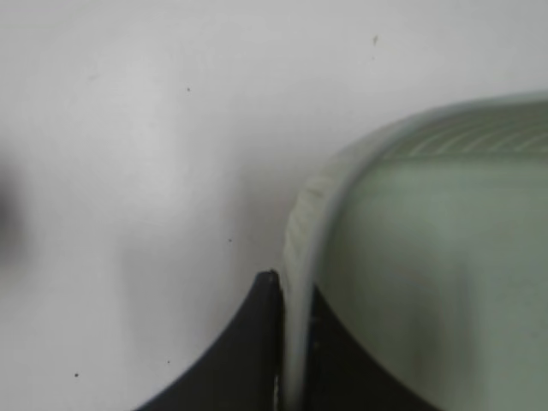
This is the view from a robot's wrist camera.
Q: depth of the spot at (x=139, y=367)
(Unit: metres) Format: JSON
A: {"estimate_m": 0.194}
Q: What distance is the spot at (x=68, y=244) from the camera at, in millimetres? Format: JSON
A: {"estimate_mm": 187}
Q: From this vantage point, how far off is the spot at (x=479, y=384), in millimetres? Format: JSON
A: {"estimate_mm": 175}
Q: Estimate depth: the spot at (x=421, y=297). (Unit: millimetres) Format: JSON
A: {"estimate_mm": 168}
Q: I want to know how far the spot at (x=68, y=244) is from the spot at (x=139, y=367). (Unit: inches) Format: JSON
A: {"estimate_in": 2.5}
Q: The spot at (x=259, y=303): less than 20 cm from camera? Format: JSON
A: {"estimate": true}
